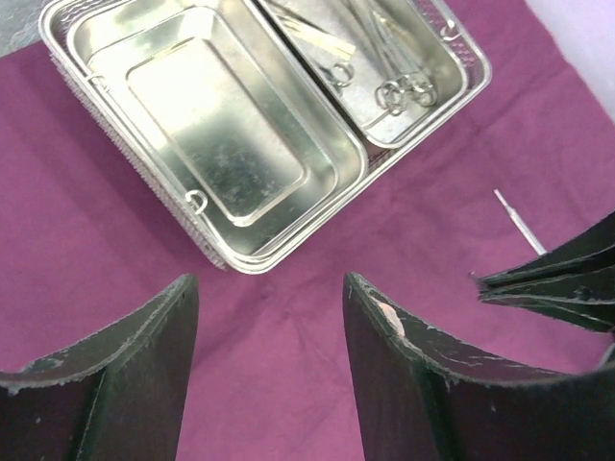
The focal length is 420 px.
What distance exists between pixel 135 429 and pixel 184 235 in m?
0.283

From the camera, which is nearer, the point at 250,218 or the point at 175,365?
the point at 175,365

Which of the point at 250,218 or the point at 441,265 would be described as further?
the point at 441,265

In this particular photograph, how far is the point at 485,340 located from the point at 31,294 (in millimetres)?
424

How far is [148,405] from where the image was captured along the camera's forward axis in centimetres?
8.5

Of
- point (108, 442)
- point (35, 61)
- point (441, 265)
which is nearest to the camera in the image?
point (108, 442)

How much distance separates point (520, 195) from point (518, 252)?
7.0 cm

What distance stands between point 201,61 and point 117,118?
13.3cm

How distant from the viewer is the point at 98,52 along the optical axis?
338 mm

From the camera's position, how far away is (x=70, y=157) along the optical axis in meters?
0.327

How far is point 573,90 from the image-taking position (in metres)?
0.590

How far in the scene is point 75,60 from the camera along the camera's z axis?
29.4 cm

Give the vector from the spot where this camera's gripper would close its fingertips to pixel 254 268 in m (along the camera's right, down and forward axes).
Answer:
(-0.025, 0.008, 0.147)

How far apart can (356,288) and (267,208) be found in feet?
0.855

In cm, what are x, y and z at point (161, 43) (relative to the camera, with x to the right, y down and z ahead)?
(-13.4, -17.1, 36.9)

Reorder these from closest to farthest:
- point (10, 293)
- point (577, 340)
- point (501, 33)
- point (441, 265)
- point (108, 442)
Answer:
point (108, 442), point (10, 293), point (441, 265), point (577, 340), point (501, 33)

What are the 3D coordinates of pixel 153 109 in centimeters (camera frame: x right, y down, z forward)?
(-13.6, -10.6, 35.5)

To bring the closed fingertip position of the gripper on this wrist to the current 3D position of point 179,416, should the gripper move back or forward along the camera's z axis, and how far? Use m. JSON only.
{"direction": "back", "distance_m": 0.034}

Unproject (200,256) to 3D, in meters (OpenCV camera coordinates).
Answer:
(-0.093, 0.023, 0.351)

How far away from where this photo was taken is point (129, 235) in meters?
0.332

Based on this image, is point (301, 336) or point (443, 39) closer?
point (301, 336)

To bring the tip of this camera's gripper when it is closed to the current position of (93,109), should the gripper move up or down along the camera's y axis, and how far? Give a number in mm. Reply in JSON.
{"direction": "up", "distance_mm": 110}

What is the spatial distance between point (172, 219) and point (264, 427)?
0.627 ft

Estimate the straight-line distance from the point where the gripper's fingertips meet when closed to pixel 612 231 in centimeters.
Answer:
19.9

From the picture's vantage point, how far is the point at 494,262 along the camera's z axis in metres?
0.472

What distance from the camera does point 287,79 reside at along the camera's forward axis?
393 mm

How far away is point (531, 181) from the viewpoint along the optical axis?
20.53 inches
